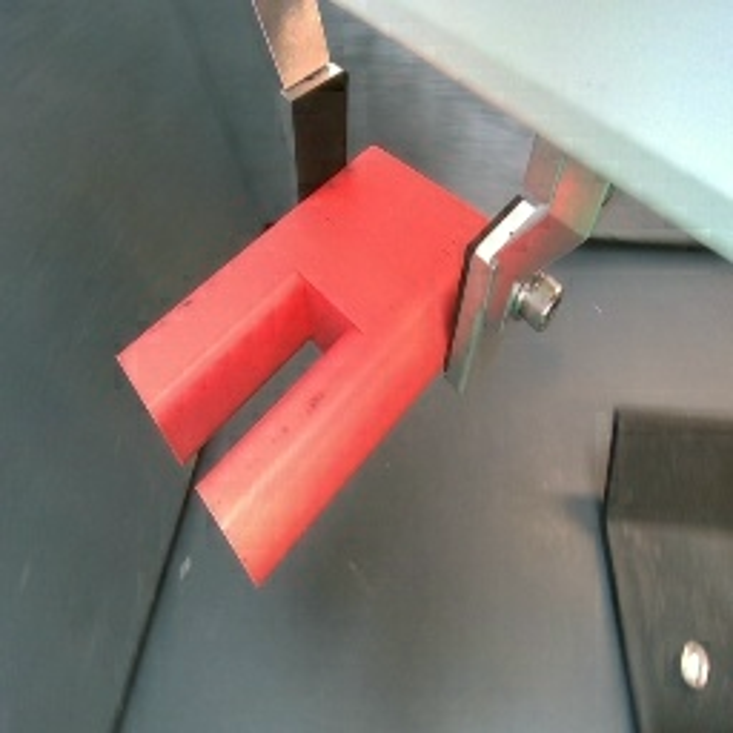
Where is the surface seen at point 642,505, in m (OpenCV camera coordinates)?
(0.131, 0.047, 0.204)

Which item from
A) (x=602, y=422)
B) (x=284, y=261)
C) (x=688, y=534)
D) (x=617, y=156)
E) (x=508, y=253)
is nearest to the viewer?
(x=617, y=156)

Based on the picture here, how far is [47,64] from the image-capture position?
23.1 centimetres

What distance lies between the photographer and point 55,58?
235mm

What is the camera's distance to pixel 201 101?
304mm

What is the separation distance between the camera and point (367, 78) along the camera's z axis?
11.75 inches

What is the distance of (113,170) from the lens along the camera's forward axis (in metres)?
0.242

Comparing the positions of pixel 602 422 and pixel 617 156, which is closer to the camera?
pixel 617 156

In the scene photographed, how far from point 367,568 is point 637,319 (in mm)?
199

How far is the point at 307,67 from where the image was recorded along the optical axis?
5.66 inches

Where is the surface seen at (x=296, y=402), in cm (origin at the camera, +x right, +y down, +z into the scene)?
(-1.6, 0.6, 11.8)

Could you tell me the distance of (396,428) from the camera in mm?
246

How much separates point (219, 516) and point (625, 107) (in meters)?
0.099

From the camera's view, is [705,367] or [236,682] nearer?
[236,682]

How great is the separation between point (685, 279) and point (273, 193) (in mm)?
275

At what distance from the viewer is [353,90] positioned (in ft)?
0.986

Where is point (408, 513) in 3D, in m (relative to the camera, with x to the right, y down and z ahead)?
(0.025, 0.054, 0.223)

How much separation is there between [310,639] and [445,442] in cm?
10.0

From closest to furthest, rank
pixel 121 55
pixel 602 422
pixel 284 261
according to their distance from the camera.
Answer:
1. pixel 284 261
2. pixel 602 422
3. pixel 121 55

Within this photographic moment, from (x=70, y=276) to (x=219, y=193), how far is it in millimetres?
108

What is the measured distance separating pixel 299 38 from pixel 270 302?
62 mm

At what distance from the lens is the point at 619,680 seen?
0.184m

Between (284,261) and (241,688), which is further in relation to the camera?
(241,688)
